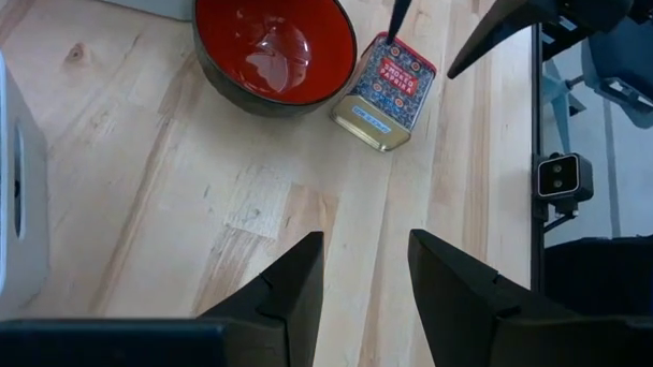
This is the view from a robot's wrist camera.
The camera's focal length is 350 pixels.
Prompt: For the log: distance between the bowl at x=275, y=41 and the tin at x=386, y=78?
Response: The distance is about 9.5 centimetres.

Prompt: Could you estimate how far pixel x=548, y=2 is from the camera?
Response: Looks like 21.9 centimetres.

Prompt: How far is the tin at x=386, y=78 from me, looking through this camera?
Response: Maybe 29.1 centimetres.

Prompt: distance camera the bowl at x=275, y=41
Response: I'd estimate 27.2 centimetres.

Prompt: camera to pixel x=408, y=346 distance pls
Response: That's 28.6 centimetres.

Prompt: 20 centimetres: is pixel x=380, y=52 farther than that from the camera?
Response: Yes.

